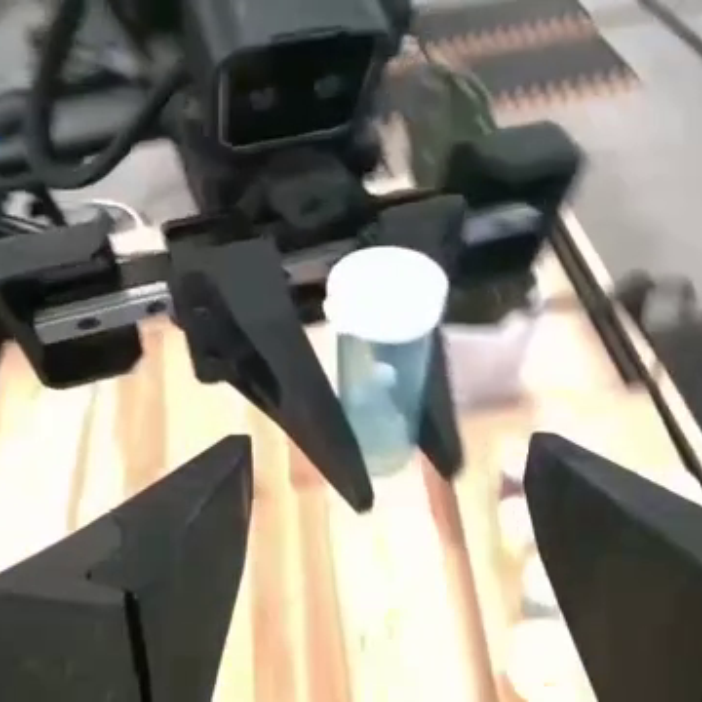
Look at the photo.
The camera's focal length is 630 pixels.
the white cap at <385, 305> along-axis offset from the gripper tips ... 0.043 metres.
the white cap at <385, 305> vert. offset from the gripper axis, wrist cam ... Up: 0.015 metres.
